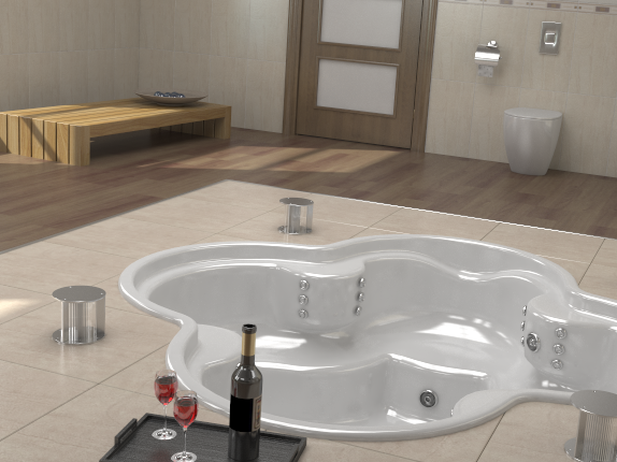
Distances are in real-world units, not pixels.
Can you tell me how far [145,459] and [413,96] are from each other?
4.61 meters

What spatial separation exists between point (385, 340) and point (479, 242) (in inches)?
23.2

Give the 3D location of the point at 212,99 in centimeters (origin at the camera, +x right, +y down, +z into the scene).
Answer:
(-70, -96, 702)

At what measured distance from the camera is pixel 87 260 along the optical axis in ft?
11.8

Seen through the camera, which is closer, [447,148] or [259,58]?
[447,148]

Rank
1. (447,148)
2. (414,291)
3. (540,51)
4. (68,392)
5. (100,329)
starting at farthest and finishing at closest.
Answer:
(447,148), (540,51), (414,291), (100,329), (68,392)

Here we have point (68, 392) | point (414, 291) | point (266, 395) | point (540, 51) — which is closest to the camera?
point (68, 392)

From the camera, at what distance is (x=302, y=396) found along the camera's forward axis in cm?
374

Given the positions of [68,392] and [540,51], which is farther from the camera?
[540,51]

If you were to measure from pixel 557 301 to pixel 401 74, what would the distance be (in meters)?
3.14

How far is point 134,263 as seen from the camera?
3514 mm

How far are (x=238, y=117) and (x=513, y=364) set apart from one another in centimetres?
367

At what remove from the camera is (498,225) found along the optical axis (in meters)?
4.51

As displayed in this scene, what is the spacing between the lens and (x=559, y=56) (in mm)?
5929

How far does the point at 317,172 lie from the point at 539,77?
1.64 meters

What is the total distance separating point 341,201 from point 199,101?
2.11 metres

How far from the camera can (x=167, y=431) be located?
226 cm

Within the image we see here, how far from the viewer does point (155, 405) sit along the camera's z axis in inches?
95.6

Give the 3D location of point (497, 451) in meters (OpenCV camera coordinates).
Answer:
(0.45, 0.53, 2.27)

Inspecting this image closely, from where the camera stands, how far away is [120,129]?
5.50 metres

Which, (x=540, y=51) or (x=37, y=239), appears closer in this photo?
(x=37, y=239)

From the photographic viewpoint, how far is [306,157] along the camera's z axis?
5962mm

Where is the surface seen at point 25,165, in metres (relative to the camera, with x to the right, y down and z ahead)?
(-1.50, -0.35, 5.19)
